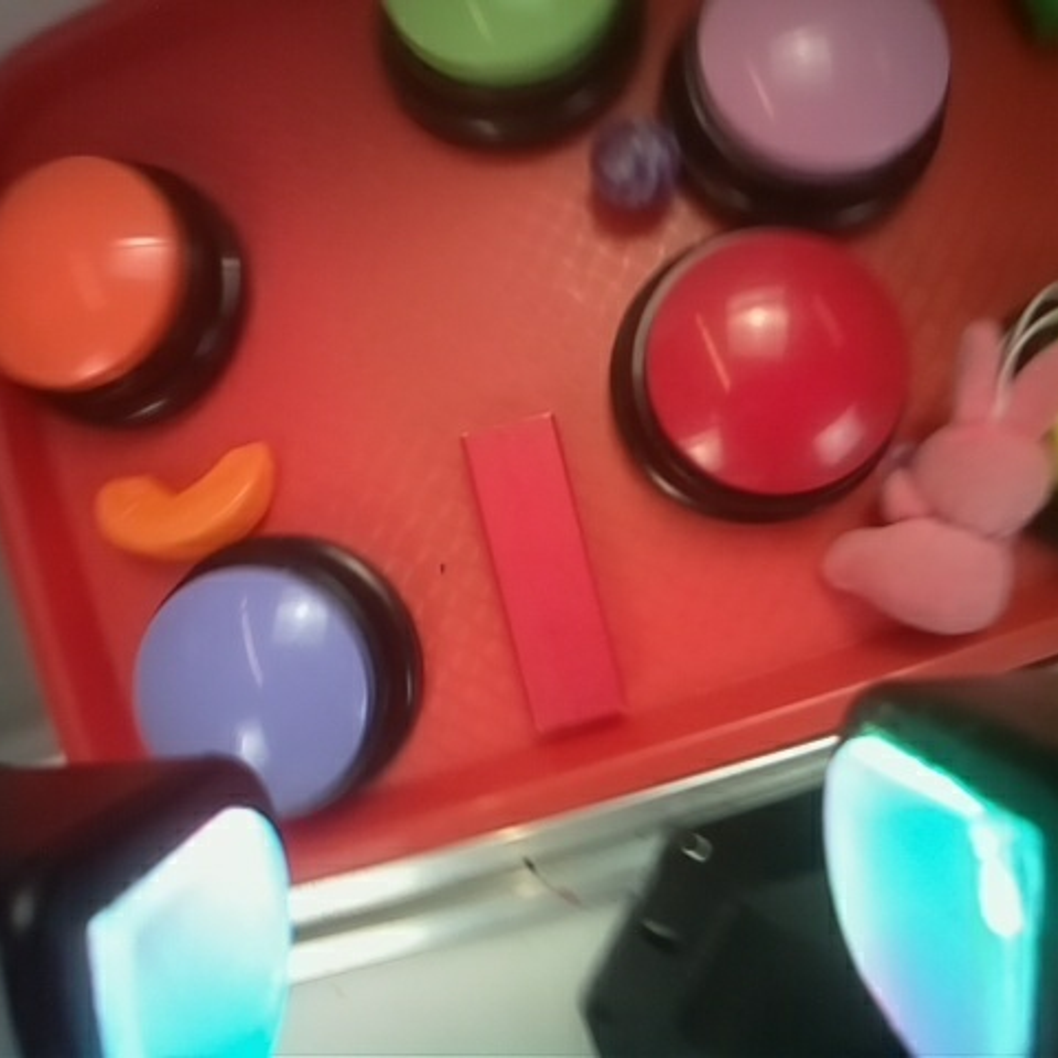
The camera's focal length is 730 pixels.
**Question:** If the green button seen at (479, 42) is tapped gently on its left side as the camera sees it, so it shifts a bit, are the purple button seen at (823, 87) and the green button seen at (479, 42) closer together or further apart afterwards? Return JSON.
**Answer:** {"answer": "closer together"}

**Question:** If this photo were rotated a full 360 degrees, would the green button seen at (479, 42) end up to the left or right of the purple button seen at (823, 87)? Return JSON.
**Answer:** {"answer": "left"}

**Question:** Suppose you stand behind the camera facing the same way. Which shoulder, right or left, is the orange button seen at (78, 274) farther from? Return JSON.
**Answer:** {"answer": "right"}

